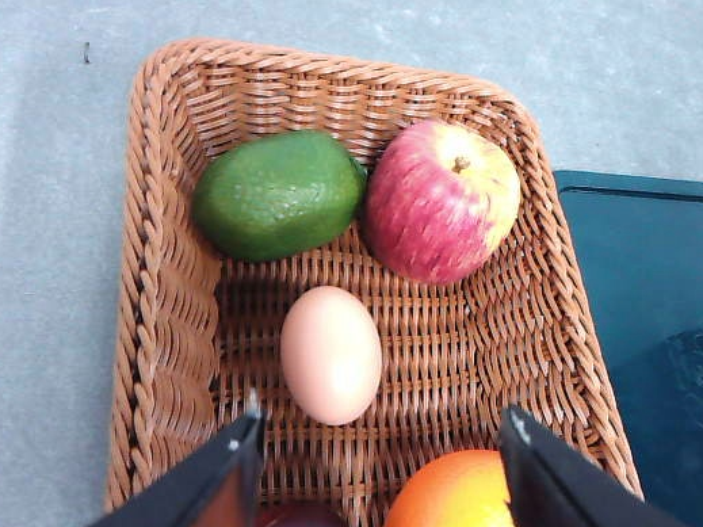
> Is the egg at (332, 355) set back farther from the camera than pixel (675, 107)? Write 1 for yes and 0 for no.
0
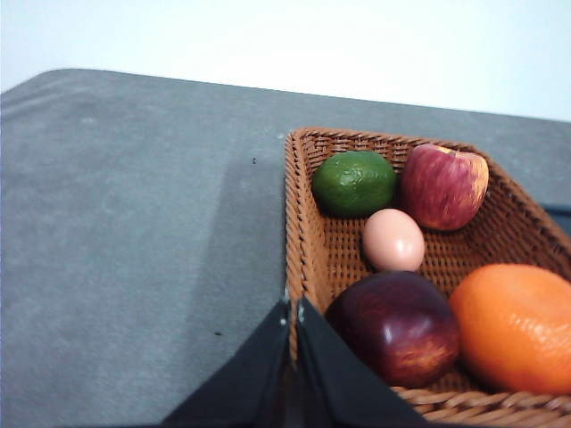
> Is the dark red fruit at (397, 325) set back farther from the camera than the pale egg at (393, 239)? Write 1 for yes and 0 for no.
0
